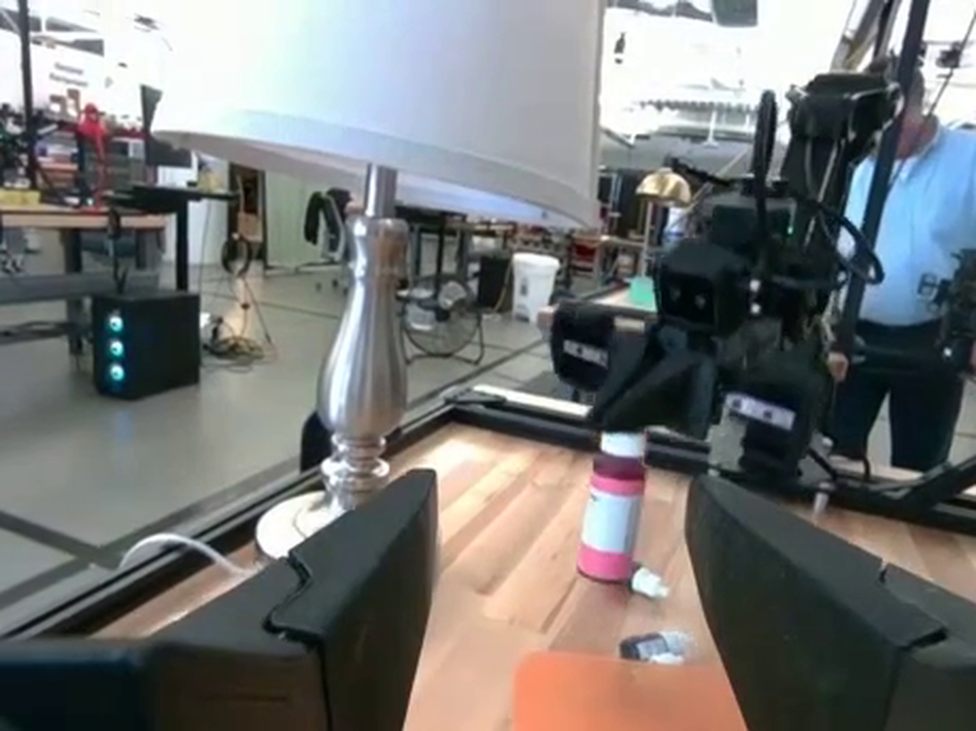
Shift the hand to face the lamp at pixel <415, 103>: how much over and up or down?
Answer: Left: 5.4 cm / up: 7.1 cm
Report the distance the lamp at pixel <415, 103> lies ahead of the fingertips along the gripper's heading.
Answer: 23.6 cm
